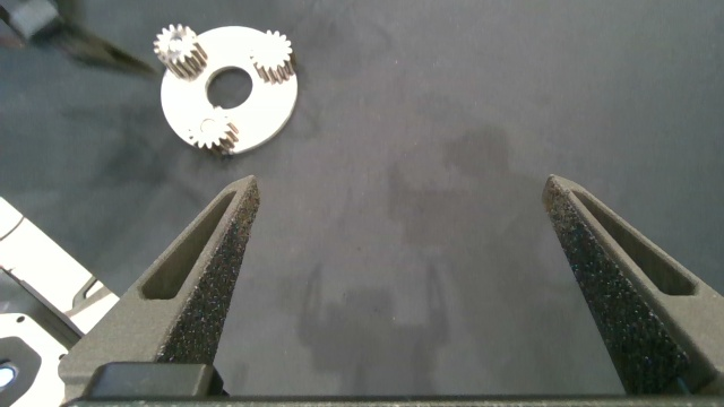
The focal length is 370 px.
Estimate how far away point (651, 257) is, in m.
0.088
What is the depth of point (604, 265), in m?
0.091
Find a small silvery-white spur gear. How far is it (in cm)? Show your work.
Pixel: (215, 137)
Endpoints: (202, 120), (228, 150)
Apparent size = √((228 − 202)² + (150 − 120)²) = 40 px
Physical size ≈ 4.0 cm
Distance from the camera = focal length × physical size ÷ apparent size = 370 × 4.0 ÷ 40 = 37.0 cm
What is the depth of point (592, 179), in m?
0.356
